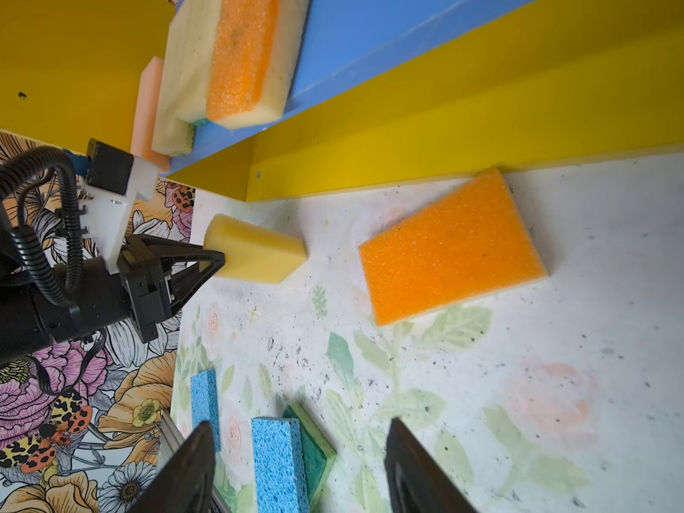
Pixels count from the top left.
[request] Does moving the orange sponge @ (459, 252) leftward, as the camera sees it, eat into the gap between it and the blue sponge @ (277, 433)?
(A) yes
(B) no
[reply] A
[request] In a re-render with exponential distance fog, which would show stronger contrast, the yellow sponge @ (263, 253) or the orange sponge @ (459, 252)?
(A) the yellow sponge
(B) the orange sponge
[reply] B
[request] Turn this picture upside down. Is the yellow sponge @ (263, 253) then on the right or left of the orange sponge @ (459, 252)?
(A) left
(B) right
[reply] B
